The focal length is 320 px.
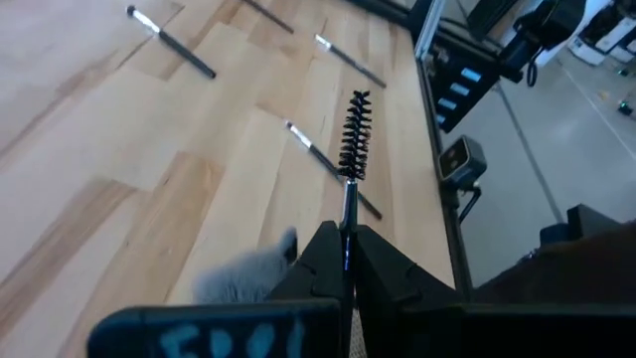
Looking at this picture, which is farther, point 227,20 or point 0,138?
point 227,20

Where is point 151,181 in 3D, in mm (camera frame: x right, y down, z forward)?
(-131, 0, 248)

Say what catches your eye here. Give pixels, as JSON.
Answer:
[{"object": "spoolie brush", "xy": [354, 139]}]

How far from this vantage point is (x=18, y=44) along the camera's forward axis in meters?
0.28

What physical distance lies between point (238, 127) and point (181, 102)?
5.8 cm

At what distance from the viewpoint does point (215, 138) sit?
0.30 m

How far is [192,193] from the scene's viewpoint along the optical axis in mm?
255

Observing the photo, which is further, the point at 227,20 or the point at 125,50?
the point at 227,20

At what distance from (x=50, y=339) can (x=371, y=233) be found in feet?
0.62

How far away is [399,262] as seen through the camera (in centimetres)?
7.7

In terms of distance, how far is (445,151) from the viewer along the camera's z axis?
39.2 cm

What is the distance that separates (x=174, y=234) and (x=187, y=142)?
0.09m

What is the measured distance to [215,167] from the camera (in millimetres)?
279

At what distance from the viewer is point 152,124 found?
11.06 inches

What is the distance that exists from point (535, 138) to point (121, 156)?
3.18 m

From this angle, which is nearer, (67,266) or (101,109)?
(67,266)

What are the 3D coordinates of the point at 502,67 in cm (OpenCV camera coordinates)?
(40.2, -25.4, 70.7)

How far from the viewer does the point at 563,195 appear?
231.1cm
